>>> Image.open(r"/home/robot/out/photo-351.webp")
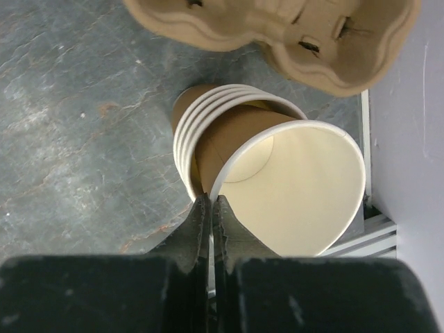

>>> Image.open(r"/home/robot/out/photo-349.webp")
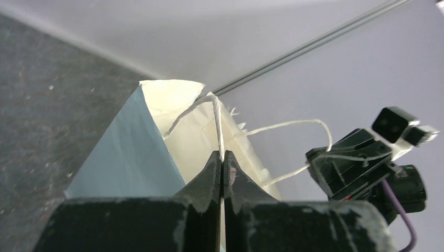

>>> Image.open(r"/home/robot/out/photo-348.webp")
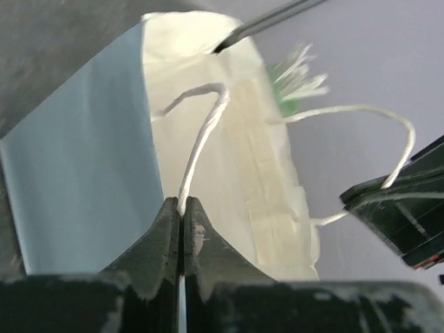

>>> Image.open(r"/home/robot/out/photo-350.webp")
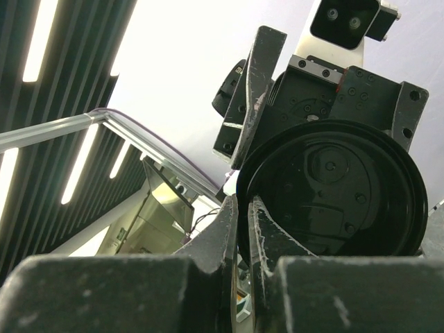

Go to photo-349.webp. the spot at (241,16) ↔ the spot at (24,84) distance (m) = 0.58
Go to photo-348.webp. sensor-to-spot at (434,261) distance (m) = 0.28
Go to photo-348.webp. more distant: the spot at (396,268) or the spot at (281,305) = spot at (396,268)
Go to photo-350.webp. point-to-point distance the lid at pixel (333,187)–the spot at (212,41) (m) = 0.76
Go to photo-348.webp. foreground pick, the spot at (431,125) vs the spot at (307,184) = spot at (431,125)
